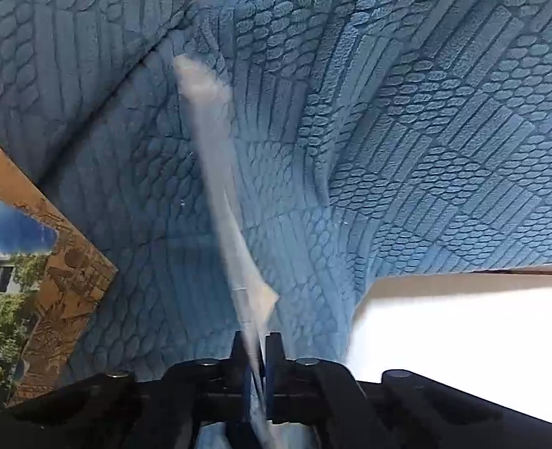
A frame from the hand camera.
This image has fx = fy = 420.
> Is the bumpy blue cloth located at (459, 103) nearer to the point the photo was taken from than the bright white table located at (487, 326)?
yes
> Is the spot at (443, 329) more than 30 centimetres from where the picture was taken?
yes
